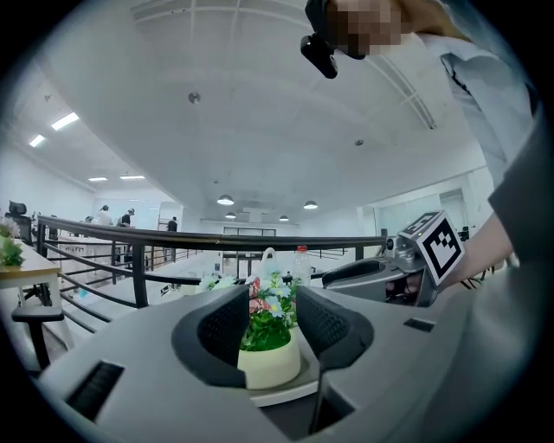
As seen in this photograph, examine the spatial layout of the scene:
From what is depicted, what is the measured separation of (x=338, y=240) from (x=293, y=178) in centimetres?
453.4

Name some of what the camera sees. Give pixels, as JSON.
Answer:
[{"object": "pot", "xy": [270, 362]}]

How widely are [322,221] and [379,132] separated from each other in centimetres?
459.0

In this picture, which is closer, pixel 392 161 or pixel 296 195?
pixel 392 161

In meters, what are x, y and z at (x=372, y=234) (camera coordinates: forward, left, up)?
(4.912, -4.044, -0.541)

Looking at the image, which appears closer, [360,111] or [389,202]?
[360,111]

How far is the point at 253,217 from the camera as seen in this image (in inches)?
265.15

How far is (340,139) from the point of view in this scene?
2956 mm

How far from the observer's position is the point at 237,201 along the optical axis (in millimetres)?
6730

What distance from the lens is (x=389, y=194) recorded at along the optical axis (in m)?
3.19

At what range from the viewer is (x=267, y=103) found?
2.10 m

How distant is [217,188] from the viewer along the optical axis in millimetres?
5400

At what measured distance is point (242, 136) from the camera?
2.95 meters

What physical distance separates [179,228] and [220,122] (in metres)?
3.98

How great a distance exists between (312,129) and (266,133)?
1.16 m

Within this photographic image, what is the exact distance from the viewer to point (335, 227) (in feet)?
18.51

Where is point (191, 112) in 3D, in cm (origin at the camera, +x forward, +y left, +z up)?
(201.5, 186.2, 236.0)

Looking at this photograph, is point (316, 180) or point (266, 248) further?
point (316, 180)
